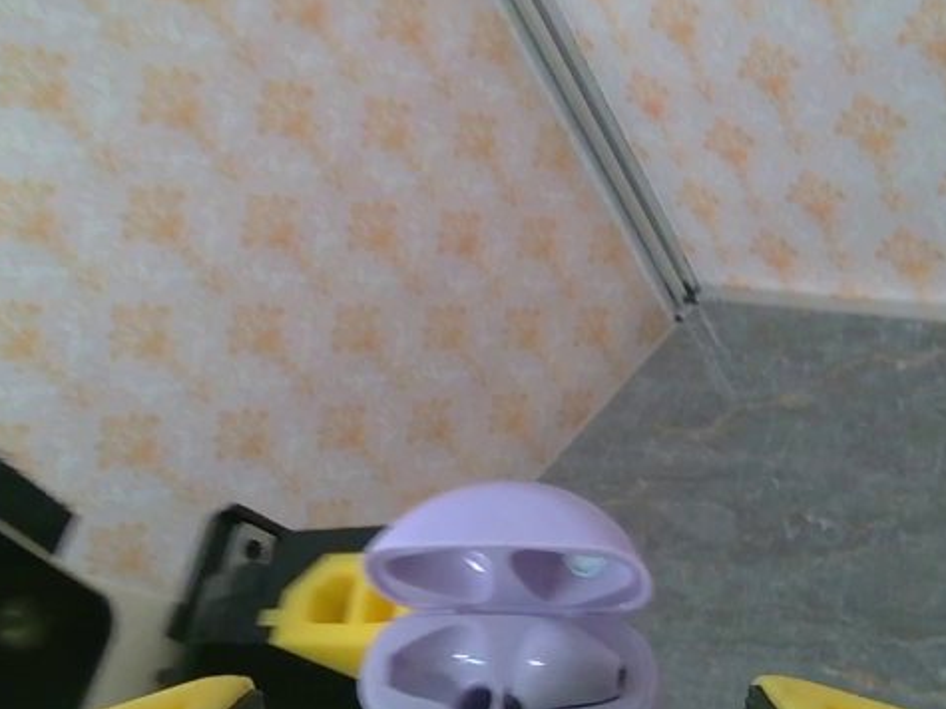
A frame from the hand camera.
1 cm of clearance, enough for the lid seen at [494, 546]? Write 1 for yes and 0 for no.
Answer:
0
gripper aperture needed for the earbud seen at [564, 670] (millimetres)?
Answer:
16 mm
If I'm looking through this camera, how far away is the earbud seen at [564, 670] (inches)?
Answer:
4.7 in
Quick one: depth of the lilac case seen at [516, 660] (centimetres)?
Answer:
12.3 cm
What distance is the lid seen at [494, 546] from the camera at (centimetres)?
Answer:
12.1 cm
